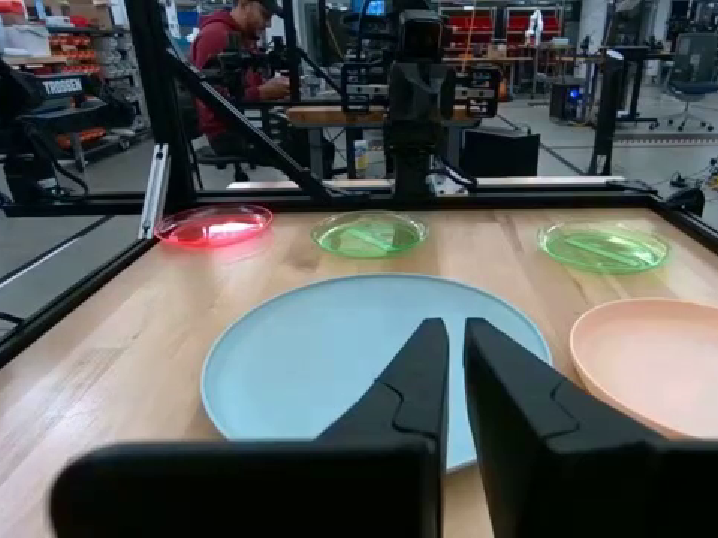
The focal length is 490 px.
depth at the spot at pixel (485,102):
59.7 cm
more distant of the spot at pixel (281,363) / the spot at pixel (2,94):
The spot at pixel (2,94)
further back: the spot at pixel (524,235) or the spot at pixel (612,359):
The spot at pixel (524,235)
